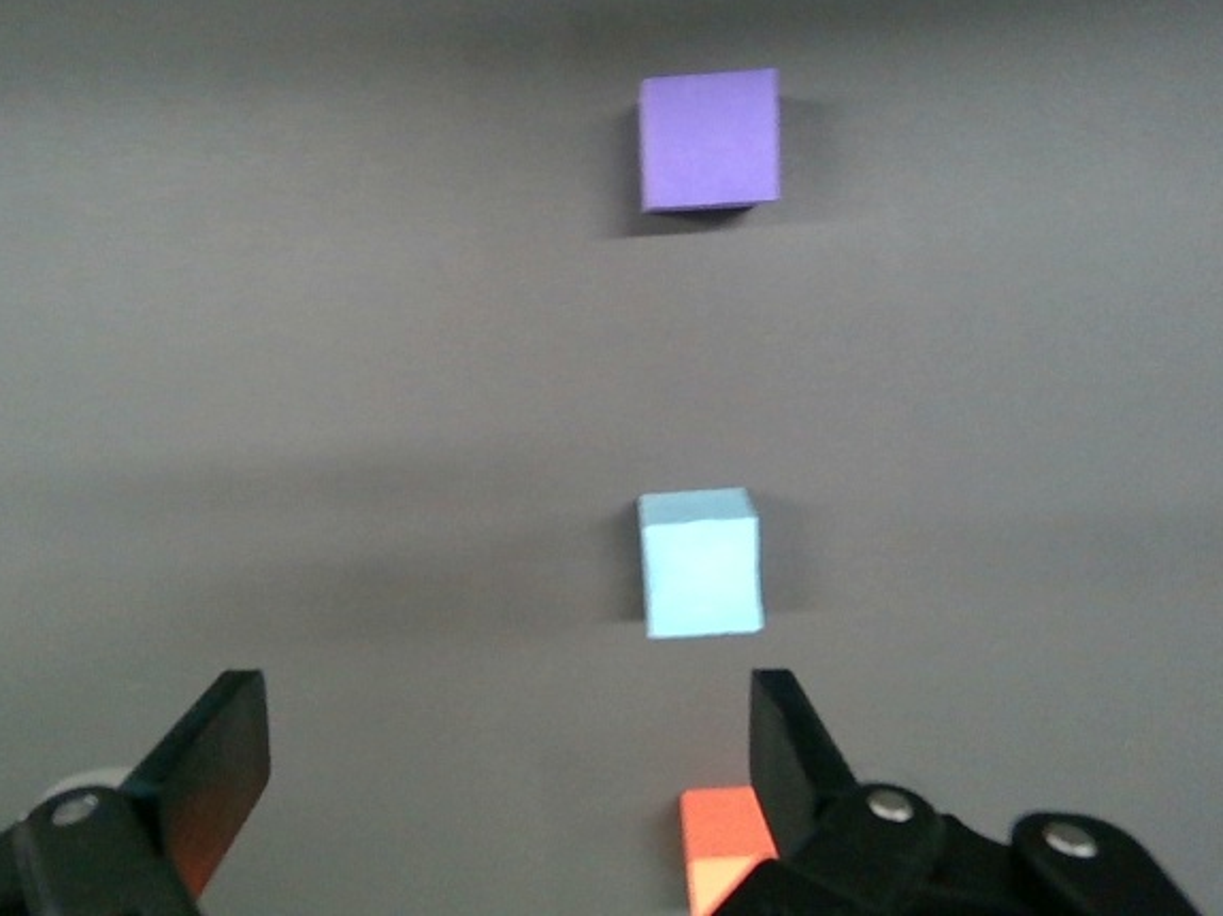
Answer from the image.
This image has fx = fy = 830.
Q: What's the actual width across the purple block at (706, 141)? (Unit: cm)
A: 7 cm
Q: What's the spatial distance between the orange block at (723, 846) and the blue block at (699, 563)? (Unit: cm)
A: 18 cm
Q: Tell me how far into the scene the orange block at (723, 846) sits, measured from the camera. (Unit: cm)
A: 47 cm
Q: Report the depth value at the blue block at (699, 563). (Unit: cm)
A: 42 cm
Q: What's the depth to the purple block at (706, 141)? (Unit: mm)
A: 392 mm
